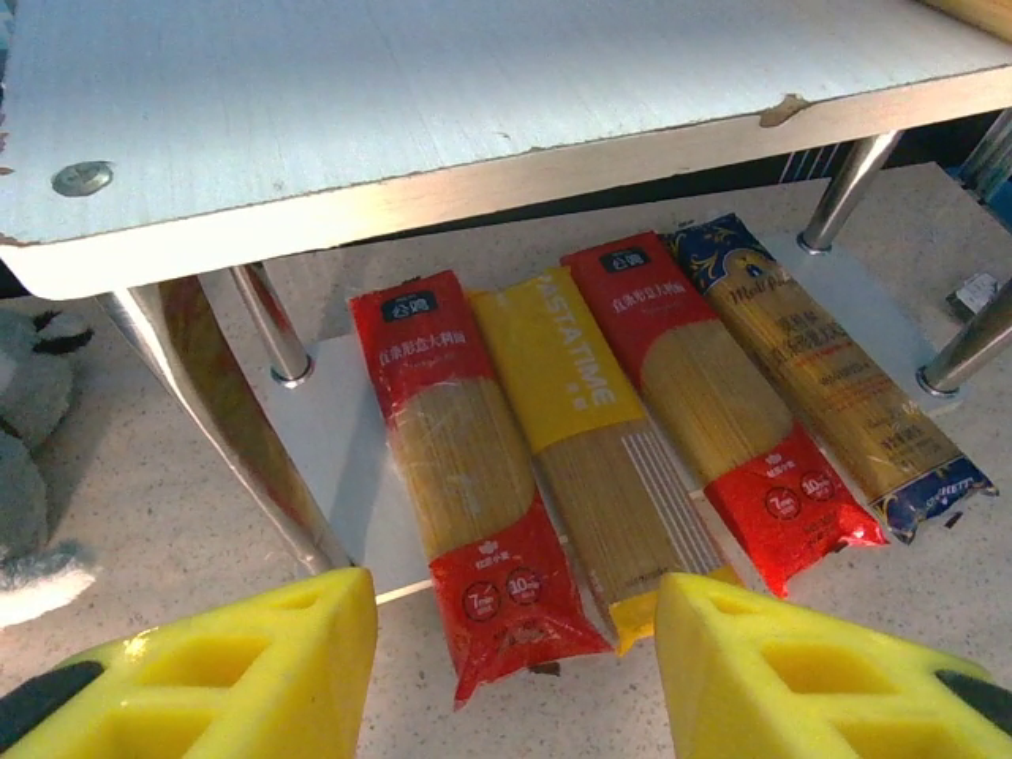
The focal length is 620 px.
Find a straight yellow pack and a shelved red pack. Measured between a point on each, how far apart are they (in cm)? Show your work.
Straight yellow pack: at (630, 521), depth: about 36.5 cm
Shelved red pack: at (511, 609), depth: about 32.0 cm
Gap across the image: about 7.9 cm
Depth gap = 36.5 - 32.0 = 4.5 cm
Distance = sqrt(gap across the image^2 + depth gap^2) = sqrt(7.9^2 + 4.5^2) = 9.1 cm
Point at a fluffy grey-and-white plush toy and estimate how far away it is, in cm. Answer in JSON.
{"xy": [43, 577], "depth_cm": 35.5}
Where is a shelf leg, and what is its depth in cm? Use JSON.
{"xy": [166, 320], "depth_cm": 15.5}
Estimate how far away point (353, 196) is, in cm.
13.9
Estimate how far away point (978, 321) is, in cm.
41.9
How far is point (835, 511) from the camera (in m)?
0.368
